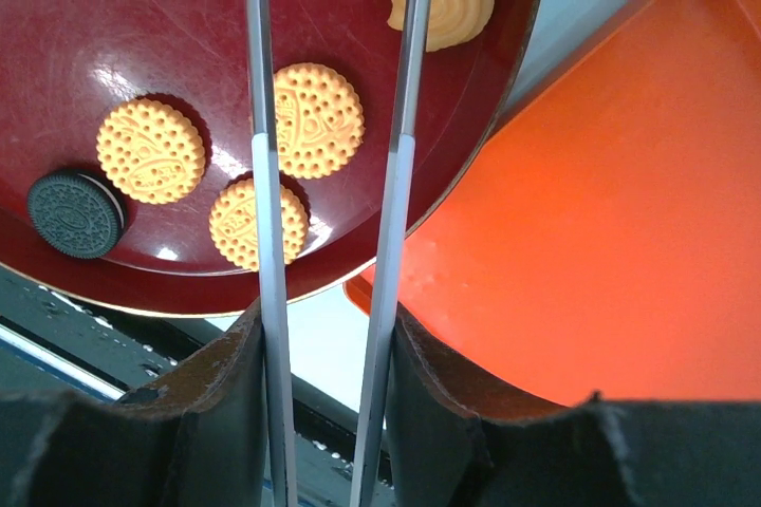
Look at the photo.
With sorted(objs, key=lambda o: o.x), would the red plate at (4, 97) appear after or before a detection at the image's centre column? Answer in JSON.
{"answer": "before"}

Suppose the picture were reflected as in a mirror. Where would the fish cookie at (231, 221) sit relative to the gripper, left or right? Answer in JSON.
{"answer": "right"}

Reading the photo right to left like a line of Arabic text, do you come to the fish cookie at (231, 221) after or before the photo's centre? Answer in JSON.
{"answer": "after"}

